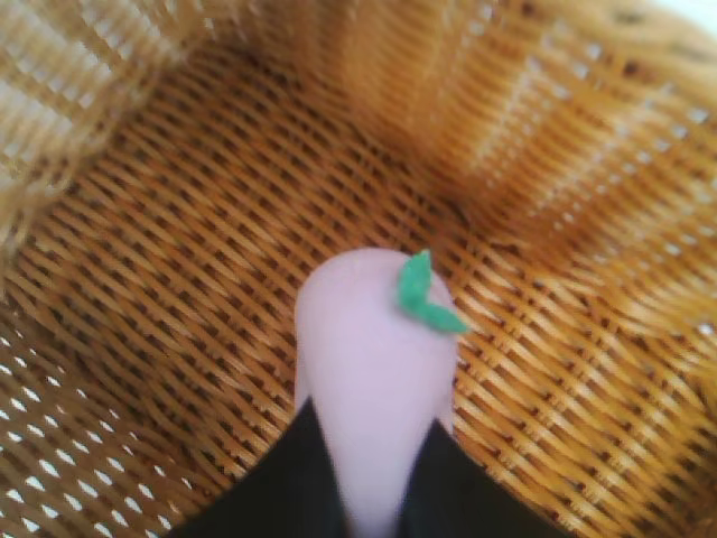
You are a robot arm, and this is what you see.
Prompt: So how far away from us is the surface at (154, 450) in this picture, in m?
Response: 0.104 meters

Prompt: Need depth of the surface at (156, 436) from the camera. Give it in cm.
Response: 10.5 centimeters

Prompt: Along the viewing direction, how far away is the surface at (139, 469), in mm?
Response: 100 millimeters

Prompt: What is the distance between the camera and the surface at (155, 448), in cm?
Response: 10.4 centimeters

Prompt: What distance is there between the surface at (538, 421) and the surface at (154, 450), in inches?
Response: 2.8 inches

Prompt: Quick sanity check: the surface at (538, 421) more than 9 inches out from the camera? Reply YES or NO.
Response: NO

